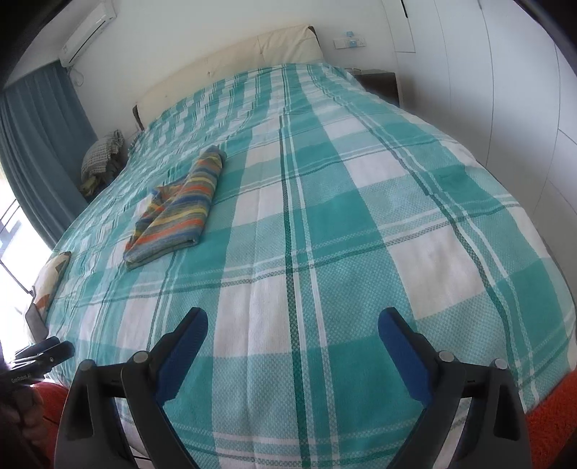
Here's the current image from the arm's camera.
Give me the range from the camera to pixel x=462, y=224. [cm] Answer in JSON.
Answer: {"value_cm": 18}
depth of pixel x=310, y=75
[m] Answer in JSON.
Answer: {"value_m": 1.09}
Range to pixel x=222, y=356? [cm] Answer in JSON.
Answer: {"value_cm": 18}
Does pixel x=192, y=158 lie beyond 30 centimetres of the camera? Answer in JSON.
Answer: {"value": true}
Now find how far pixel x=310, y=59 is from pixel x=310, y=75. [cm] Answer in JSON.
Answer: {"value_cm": 28}
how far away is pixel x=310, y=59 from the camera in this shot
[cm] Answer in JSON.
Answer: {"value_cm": 116}
